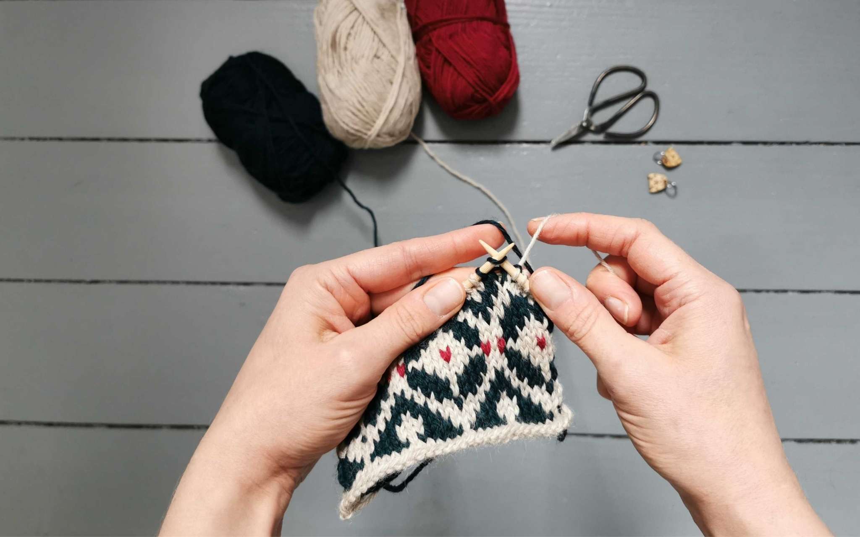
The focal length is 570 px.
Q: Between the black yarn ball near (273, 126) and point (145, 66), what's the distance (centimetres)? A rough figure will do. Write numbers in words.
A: Twelve centimetres
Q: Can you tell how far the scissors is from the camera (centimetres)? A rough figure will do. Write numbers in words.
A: Forty centimetres
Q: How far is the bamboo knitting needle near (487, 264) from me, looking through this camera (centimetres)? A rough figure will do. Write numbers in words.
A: Twenty-six centimetres
